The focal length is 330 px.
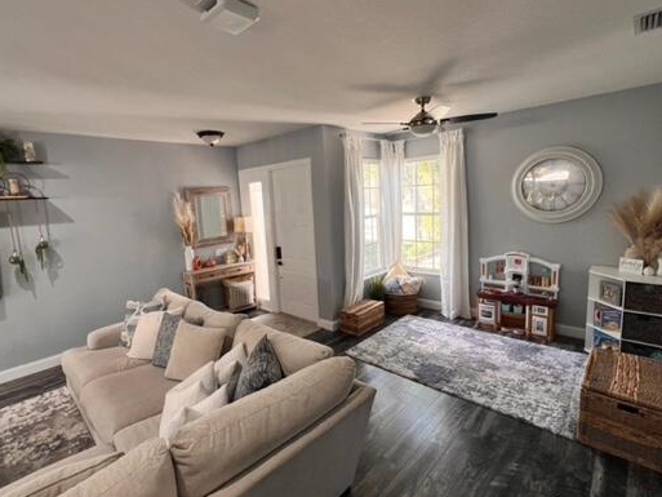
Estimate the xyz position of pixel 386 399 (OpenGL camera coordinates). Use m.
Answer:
(0.46, -1.27, -2.87)

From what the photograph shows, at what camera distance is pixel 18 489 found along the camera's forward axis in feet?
3.48

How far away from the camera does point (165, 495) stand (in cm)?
109

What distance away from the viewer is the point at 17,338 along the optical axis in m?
3.39

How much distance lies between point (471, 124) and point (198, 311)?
3841 millimetres

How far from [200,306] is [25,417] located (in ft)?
5.67

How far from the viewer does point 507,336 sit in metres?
4.00

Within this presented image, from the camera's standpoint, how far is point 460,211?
4379 mm

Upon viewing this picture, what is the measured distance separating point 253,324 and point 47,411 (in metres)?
2.12

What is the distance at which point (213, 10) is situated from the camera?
142 centimetres

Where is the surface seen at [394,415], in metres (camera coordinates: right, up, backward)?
(0.49, -1.31, -2.68)

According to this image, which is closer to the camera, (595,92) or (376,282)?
(595,92)

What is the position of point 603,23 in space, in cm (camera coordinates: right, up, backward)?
(149, 124, -189)

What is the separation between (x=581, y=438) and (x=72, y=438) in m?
3.63

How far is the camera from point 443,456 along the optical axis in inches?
88.9

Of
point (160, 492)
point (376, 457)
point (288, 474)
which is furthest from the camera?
point (376, 457)

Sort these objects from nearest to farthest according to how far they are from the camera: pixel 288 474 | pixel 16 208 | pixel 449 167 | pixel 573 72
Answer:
pixel 288 474 < pixel 573 72 < pixel 16 208 < pixel 449 167

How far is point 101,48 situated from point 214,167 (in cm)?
320

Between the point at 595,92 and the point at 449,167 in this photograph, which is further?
the point at 449,167

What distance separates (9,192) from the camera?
319 cm

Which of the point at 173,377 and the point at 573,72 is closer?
the point at 173,377

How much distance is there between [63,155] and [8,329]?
6.40 feet

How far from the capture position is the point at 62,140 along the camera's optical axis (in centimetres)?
355
